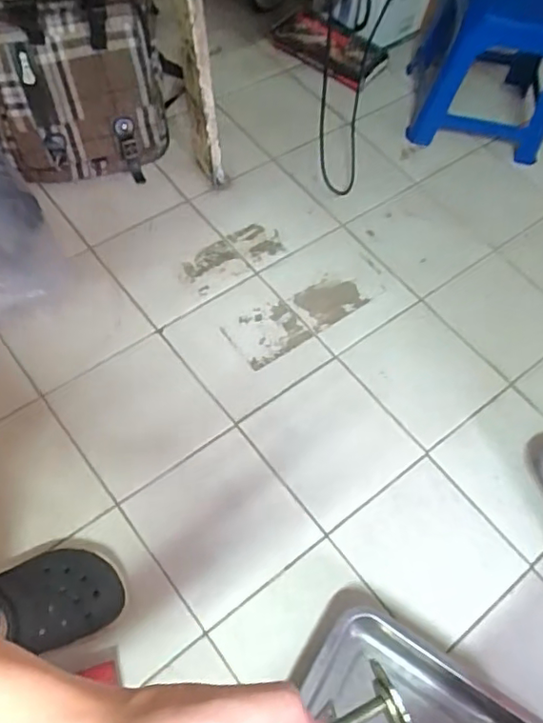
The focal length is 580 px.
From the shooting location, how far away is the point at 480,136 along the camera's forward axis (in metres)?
1.115

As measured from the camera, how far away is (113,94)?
0.940 m

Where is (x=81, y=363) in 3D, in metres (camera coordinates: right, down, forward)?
(-0.279, 0.004, 0.845)

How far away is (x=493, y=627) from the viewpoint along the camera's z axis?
723 mm

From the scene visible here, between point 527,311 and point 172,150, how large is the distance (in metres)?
0.665

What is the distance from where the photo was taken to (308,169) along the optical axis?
106.6 centimetres

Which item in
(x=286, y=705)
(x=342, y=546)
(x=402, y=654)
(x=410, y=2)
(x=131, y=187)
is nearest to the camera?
(x=286, y=705)

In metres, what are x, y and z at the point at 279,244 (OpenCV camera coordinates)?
(0.013, -0.197, 0.993)

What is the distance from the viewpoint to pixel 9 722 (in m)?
0.216

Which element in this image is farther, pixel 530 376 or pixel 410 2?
pixel 410 2

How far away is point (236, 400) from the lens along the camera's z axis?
2.764 feet

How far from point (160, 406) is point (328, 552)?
30.6cm

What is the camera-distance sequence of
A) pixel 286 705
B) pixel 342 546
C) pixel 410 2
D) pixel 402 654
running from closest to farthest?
1. pixel 286 705
2. pixel 402 654
3. pixel 342 546
4. pixel 410 2

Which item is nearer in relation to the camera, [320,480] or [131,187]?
[320,480]

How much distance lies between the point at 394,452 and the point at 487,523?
0.495 feet

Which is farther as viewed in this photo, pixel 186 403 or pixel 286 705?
pixel 186 403

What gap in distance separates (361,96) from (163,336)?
61.6cm

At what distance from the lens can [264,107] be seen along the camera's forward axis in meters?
1.128

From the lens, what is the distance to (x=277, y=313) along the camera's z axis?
0.929 meters

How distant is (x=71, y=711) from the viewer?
223 millimetres

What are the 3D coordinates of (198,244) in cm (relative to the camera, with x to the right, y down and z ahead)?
(-12.2, -19.4, 97.4)

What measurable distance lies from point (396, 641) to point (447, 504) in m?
0.201

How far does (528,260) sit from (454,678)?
671mm
